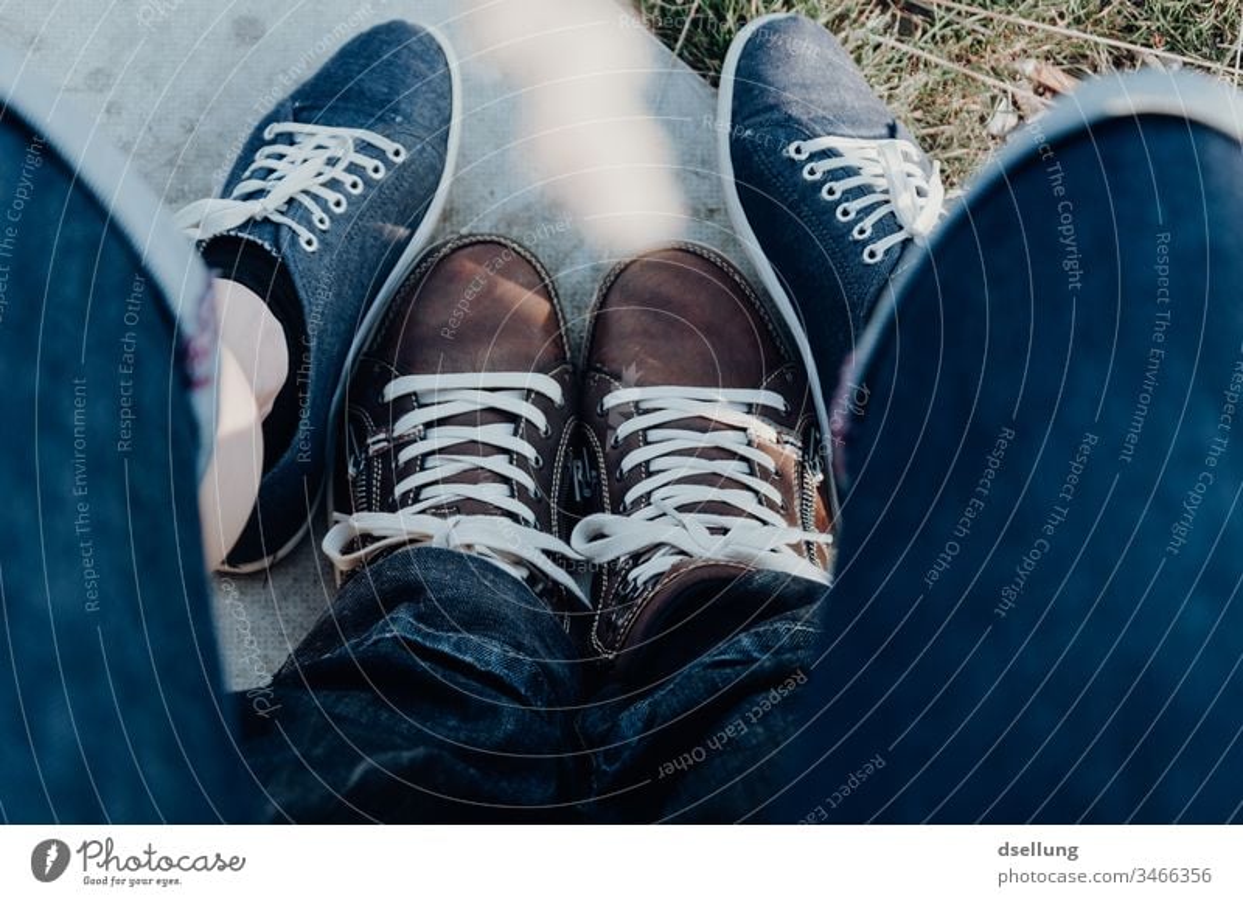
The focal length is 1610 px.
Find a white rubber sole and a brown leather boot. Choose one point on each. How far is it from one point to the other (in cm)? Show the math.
White rubber sole: at (382, 305), depth ≈ 77.2 cm
Brown leather boot: at (693, 451), depth ≈ 76.4 cm
Offset across the image ≈ 16.4 cm
Depth offset = 77.2 − 76.4 = 0.8 cm
Distance = √(offset across the image² + depth offset²) = √(16.4² + 0.8²) = 16.4 cm
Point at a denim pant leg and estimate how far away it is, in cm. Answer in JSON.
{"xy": [424, 701], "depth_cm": 66.3}
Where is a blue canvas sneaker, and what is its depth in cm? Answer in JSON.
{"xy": [333, 241], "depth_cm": 75.7}
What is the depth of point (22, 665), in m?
0.674
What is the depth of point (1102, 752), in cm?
64.4
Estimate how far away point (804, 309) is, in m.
0.780
